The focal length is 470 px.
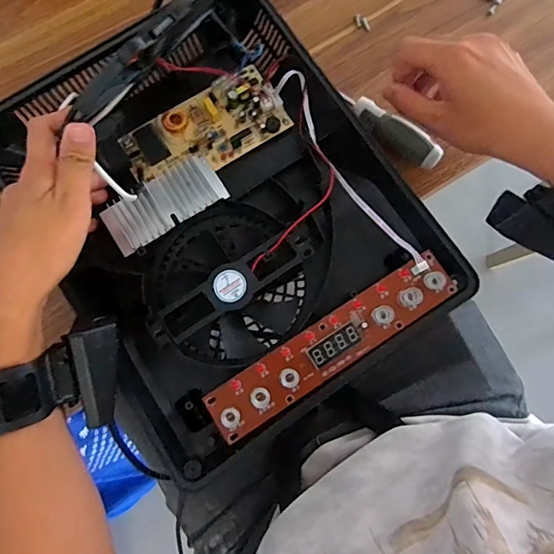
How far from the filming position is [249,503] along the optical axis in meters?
0.538

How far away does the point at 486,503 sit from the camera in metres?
0.298

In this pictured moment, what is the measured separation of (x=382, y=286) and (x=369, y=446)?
0.159 meters

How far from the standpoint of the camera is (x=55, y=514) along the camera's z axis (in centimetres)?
27.8

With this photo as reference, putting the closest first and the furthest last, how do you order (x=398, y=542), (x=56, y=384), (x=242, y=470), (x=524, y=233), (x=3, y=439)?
(x=3, y=439) < (x=56, y=384) < (x=398, y=542) < (x=524, y=233) < (x=242, y=470)

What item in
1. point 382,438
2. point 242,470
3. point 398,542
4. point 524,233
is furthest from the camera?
point 242,470

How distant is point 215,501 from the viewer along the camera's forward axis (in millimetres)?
530

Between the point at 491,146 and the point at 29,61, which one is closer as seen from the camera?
the point at 491,146

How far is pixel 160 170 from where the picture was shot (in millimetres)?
397

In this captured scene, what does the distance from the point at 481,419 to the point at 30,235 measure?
1.292ft

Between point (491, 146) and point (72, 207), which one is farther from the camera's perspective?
point (491, 146)

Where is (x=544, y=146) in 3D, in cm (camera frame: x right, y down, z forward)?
(17.9, -8.8, 31.4)

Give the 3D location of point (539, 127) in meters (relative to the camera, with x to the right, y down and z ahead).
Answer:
(0.175, -0.101, 0.312)

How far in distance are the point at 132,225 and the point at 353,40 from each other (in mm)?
280

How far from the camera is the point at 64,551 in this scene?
27.6cm

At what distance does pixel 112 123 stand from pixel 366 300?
269 millimetres

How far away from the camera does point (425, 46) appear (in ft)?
1.058

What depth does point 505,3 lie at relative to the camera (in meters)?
0.454

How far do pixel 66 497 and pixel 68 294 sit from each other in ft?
0.457

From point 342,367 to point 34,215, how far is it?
0.238 metres

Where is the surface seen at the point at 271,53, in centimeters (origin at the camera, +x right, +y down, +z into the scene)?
(-0.5, -20.3, 41.2)

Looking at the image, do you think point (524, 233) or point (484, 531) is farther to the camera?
point (524, 233)

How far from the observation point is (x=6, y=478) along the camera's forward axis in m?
0.265
